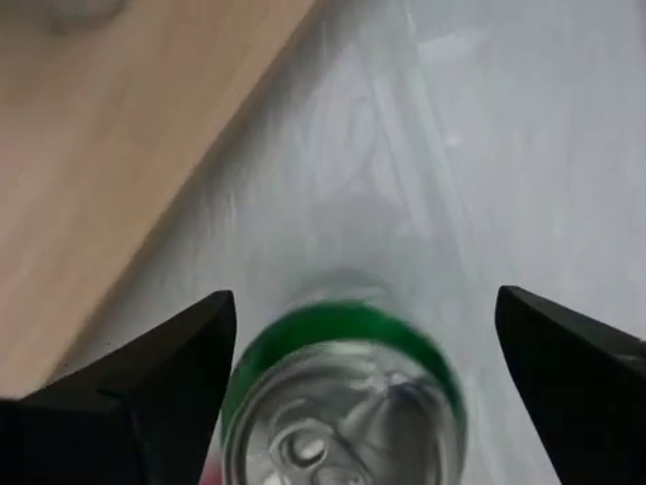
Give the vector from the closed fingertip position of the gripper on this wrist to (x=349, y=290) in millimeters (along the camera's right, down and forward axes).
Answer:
(2, 5, 111)

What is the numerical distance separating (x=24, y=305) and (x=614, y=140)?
0.916ft

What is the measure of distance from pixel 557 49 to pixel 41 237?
25.1 cm

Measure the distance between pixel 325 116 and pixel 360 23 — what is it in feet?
0.161

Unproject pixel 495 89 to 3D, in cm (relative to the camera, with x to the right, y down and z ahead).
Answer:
(8.5, -7.5, 21.5)

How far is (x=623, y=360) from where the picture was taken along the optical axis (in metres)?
0.073

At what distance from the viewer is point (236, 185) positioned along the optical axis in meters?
0.221

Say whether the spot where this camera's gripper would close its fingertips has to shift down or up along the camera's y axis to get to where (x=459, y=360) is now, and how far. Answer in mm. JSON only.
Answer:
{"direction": "down", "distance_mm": 41}

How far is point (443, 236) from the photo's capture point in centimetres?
21.8

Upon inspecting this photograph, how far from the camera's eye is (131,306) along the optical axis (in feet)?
0.739

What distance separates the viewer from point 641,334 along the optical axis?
215mm

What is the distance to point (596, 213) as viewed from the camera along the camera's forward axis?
0.703 feet

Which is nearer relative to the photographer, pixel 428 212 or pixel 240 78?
pixel 240 78

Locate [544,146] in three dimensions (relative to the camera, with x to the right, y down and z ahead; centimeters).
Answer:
(10.9, -4.8, 21.5)

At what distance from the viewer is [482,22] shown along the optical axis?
8.44 inches

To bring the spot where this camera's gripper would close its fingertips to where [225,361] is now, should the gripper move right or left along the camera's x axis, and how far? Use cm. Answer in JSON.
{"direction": "left", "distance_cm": 3.2}

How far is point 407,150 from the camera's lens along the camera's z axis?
0.713 feet

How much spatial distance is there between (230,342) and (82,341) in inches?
4.84

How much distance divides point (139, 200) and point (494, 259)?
0.166 meters

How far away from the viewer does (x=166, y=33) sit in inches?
6.87

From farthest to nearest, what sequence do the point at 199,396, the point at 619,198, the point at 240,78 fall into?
1. the point at 619,198
2. the point at 240,78
3. the point at 199,396

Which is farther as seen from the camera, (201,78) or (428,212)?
(428,212)

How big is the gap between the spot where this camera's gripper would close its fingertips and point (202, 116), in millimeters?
111

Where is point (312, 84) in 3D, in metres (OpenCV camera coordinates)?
(-0.005, -0.079, 0.218)

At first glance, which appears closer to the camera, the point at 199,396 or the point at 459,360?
the point at 199,396

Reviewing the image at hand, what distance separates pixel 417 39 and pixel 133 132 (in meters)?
0.141

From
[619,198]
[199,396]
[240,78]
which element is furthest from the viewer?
[619,198]
